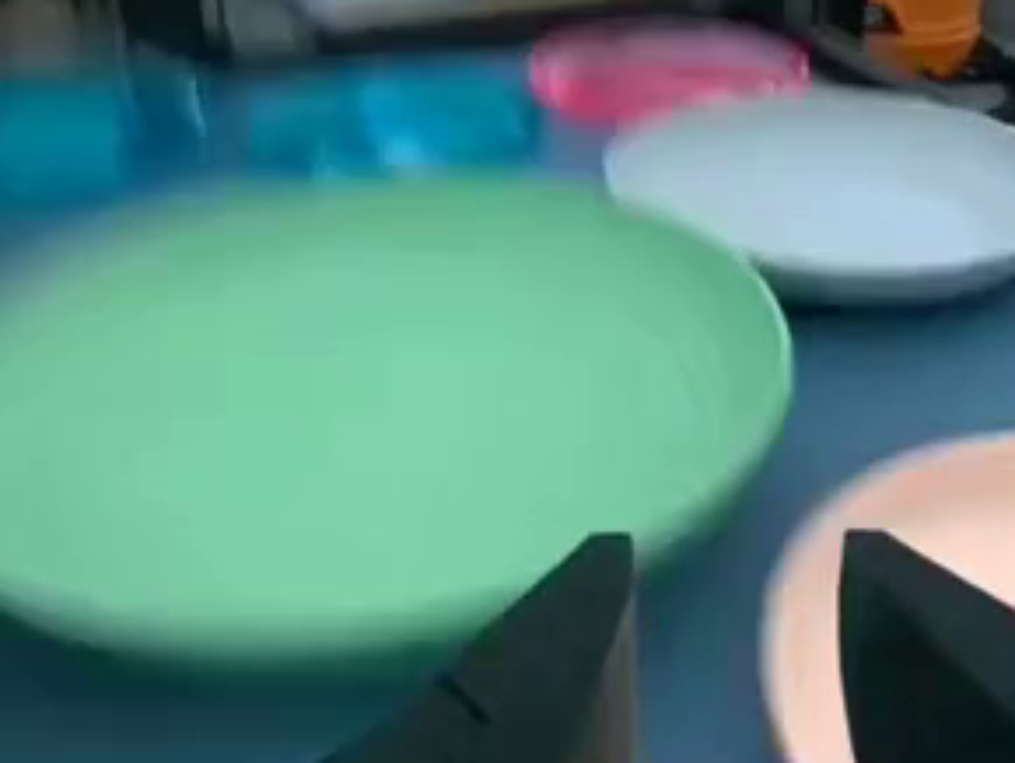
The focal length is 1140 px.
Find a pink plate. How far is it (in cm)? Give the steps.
Pixel: (635, 71)
Edge pixels: (530, 75), (806, 75)
Size in the image = 806 - 530 = 276 px
Physical size ≈ 15.8 cm
Depth = focal length · physical size / size in the image = 1140 · 15.8 / 276 = 65.3 cm
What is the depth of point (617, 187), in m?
0.497
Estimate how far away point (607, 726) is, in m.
0.079
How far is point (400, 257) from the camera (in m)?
0.436
